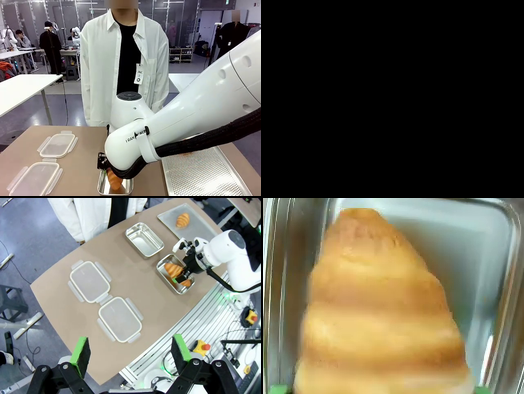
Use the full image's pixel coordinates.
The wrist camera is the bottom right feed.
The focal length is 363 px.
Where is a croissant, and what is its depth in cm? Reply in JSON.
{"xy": [383, 373], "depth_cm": 10.9}
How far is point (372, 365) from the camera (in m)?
0.109
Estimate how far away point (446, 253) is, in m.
0.185
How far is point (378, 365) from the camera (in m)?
0.109
